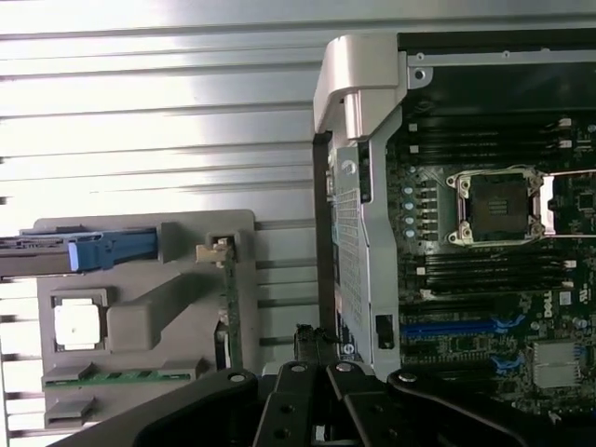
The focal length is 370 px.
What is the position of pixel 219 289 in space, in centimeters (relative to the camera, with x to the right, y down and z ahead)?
(-7.8, 6.2, 36.9)

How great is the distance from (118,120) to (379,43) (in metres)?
0.279

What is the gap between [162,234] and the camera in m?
0.327

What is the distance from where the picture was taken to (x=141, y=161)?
369 millimetres

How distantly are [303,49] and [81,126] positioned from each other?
0.775ft

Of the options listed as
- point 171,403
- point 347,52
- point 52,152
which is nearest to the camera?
point 171,403

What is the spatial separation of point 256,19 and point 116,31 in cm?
14.0

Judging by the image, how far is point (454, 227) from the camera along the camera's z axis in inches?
14.12

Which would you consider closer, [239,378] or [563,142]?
[239,378]

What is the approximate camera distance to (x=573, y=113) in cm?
35.7

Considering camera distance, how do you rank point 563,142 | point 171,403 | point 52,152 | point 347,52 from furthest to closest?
1. point 52,152
2. point 563,142
3. point 347,52
4. point 171,403

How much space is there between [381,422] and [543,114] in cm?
38.3

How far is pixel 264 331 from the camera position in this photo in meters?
0.378

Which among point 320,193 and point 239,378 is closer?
point 239,378

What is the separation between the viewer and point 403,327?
1.184ft

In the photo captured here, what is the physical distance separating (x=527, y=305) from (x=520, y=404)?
0.334 ft

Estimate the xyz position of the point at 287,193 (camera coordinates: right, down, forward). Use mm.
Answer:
(-10, -35, 373)

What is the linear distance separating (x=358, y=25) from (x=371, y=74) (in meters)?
0.201

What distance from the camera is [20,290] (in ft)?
1.212

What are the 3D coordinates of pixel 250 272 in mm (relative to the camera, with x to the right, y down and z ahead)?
(-48, 45, 371)

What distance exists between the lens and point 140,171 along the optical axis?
36.9cm

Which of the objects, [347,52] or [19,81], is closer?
[347,52]

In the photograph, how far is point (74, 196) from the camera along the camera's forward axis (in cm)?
36.9
